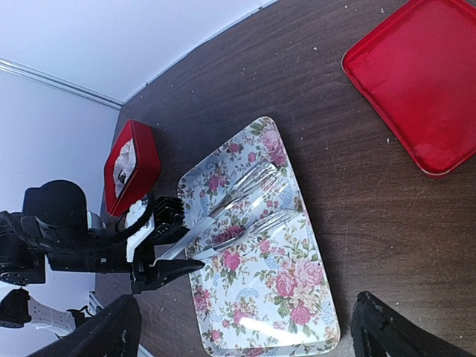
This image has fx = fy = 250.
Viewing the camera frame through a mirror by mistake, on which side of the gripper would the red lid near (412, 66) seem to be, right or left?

left

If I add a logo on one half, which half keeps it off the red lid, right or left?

left

